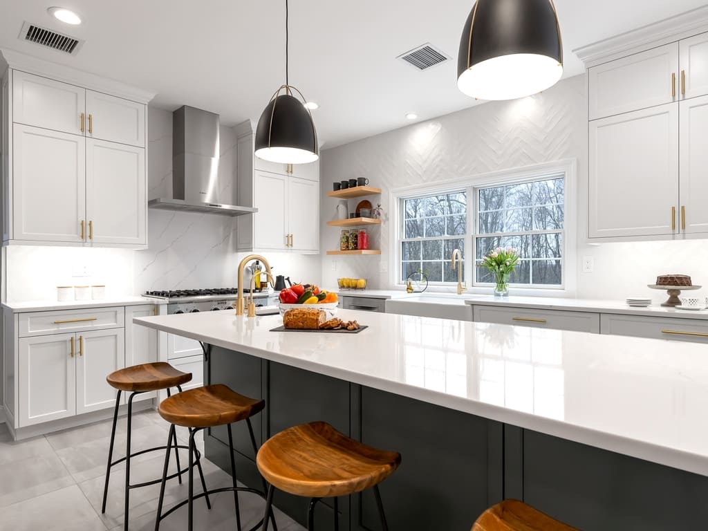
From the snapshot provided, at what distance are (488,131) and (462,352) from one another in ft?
10.1

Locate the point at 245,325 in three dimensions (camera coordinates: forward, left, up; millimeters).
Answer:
(2102, 533, -293)

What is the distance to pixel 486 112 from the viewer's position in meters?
3.95

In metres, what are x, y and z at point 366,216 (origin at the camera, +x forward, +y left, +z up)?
(4.92, -0.14, 0.57)

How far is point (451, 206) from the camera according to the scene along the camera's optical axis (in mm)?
4445

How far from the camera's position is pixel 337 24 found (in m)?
2.71

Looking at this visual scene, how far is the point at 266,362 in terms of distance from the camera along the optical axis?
2109mm

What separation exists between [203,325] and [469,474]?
139 centimetres

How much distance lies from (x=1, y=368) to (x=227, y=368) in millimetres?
2317

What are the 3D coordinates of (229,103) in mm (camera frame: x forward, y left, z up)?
(4051, 1171, 1530)

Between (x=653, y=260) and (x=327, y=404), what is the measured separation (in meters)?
2.68

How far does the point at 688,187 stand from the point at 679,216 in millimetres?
176

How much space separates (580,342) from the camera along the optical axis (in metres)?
1.59

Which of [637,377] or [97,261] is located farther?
[97,261]

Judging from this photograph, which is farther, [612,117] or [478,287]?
[478,287]

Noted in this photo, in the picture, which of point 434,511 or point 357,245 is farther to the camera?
point 357,245

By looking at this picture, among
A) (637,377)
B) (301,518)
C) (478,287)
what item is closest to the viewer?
(637,377)

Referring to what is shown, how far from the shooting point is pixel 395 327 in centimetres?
200

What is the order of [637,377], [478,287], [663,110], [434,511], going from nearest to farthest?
[637,377], [434,511], [663,110], [478,287]

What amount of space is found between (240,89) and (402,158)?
1822 mm

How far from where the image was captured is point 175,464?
265 cm

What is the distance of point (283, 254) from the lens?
5.23 metres

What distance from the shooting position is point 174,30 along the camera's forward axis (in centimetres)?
278
